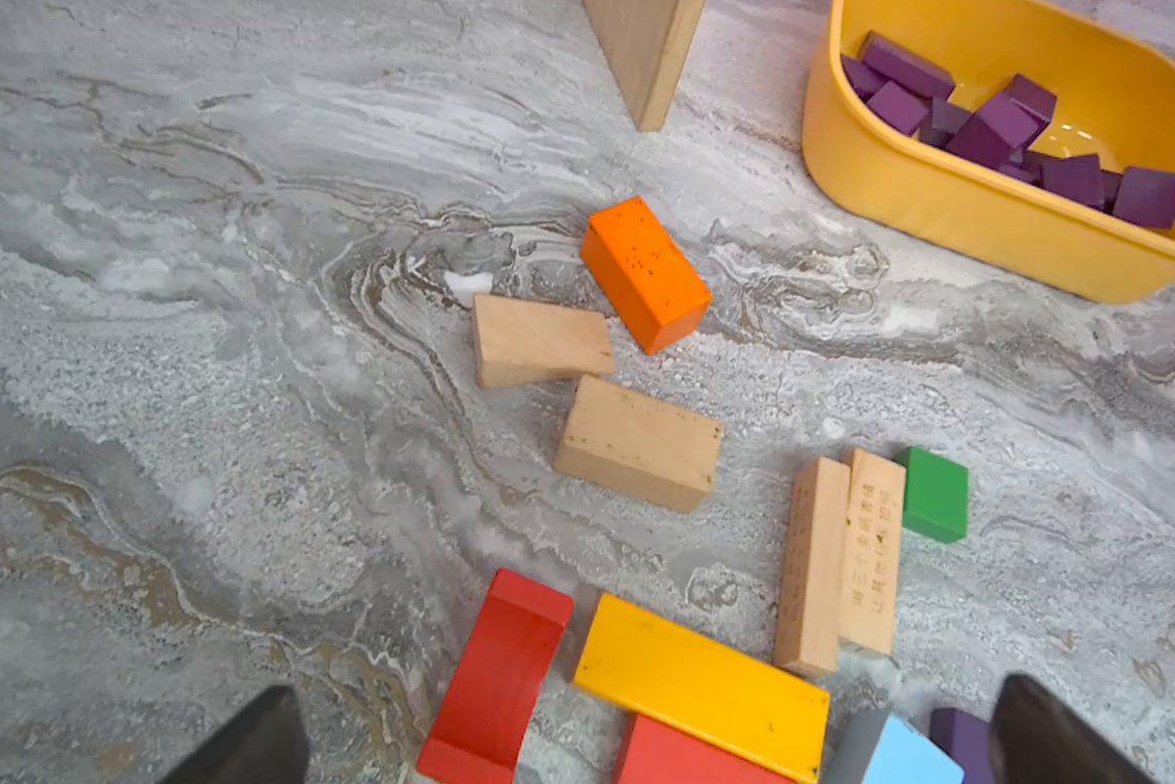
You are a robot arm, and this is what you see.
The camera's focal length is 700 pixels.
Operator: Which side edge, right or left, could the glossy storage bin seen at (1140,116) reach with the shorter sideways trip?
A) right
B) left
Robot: A
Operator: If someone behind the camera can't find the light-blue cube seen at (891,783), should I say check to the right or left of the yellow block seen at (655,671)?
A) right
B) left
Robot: A
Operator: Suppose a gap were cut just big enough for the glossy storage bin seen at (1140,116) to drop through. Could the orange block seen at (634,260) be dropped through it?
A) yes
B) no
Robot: A
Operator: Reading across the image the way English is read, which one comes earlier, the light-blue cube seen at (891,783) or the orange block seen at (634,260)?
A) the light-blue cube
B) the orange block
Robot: B
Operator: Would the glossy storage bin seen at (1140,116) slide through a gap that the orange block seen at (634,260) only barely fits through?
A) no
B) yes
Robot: A
